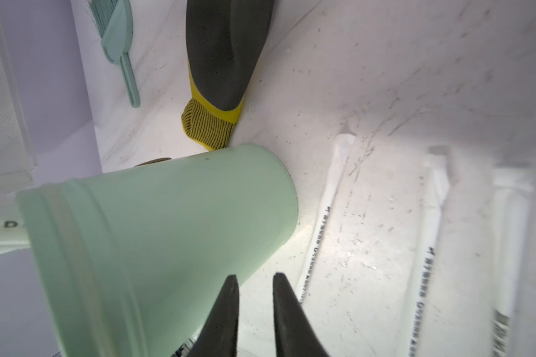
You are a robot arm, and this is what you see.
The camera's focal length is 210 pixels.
Question: fingertips—the teal hand brush near (x=110, y=2) distance (cm)?
Answer: approximately 42.9 cm

Question: I'm trying to aim at the pale mint-green storage container near (x=140, y=236) — tell me the sideways and up/down shift. I need it in cm.
Answer: left 5.1 cm, up 2.0 cm

Question: what's the forward distance to the pale mint-green storage container near (x=140, y=236) from the fingertips along the tool axis
I need it in cm.
Answer: approximately 0.8 cm

